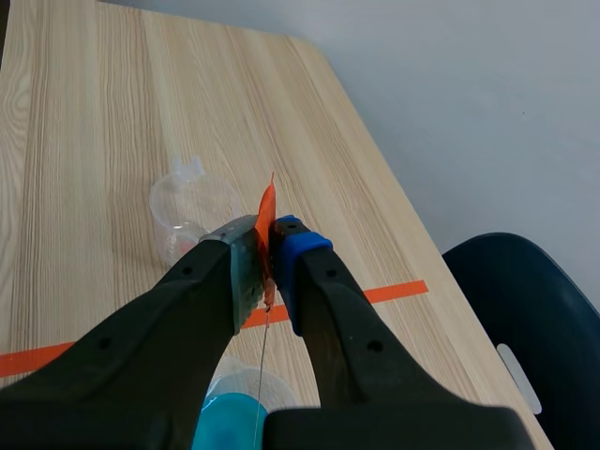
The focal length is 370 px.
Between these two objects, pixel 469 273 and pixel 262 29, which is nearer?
pixel 469 273

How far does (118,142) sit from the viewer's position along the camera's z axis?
1.662 feet

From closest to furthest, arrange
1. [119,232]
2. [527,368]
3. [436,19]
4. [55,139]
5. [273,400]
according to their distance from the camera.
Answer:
1. [273,400]
2. [119,232]
3. [55,139]
4. [527,368]
5. [436,19]

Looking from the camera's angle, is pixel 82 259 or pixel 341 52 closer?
pixel 82 259

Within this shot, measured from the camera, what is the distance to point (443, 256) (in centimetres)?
65.8

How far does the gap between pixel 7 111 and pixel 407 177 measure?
35.93 inches

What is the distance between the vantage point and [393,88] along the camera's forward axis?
0.905m

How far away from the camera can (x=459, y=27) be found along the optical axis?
2.555ft

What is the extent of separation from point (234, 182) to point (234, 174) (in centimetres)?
1.5

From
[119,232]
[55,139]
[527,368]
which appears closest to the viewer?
[119,232]

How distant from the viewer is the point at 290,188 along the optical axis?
0.569 metres

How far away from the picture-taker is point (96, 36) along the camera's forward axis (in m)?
0.623

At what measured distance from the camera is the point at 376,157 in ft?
2.284

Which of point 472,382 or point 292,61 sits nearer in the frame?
point 472,382

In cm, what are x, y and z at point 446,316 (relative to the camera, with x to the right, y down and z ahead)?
(20.4, 13.5, 52.8)

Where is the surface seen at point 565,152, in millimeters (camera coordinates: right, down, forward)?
(641, -175, 893)

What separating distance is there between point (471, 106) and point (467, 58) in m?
0.117

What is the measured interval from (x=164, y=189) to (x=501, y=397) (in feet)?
1.634

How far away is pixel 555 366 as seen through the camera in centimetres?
52.7

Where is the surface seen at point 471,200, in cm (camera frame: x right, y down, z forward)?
(48.3, -6.8, 106.8)

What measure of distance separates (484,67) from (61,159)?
0.841 meters

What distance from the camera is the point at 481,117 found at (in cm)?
89.5

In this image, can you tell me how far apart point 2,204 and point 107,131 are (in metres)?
0.165
